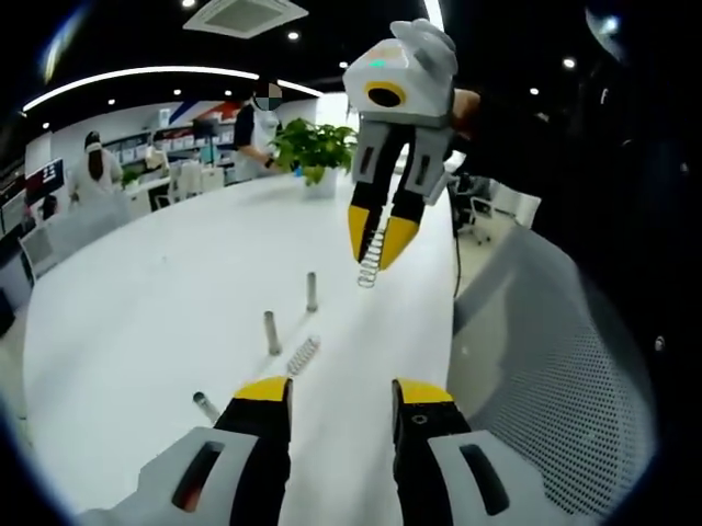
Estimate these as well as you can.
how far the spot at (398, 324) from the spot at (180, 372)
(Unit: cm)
28.8 cm

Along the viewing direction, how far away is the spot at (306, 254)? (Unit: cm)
46.9 cm

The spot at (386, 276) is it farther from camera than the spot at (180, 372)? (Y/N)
Y

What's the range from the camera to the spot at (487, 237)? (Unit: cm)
293.0 cm

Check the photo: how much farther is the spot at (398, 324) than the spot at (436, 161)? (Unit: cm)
14.9 cm

